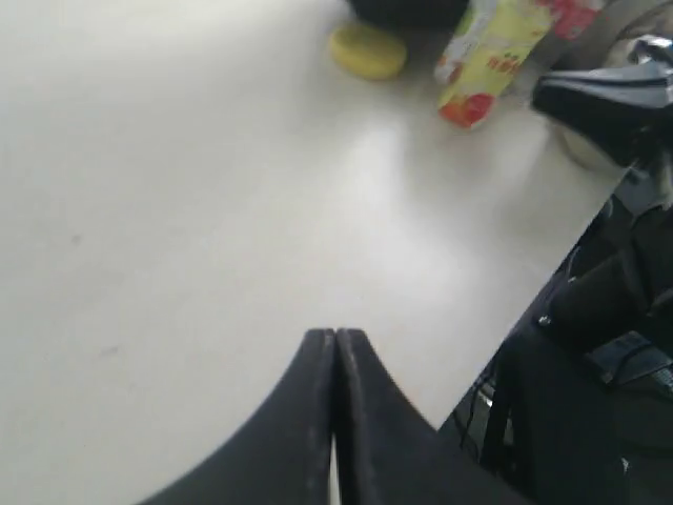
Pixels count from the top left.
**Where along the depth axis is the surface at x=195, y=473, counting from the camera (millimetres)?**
64mm.

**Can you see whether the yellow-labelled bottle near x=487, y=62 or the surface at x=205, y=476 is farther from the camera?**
The yellow-labelled bottle near x=487, y=62.

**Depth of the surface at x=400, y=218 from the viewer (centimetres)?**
53.7cm.

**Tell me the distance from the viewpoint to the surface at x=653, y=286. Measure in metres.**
0.392m.

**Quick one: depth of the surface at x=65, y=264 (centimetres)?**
41.3cm.

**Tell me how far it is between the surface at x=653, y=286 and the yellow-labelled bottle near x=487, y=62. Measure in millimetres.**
299mm.

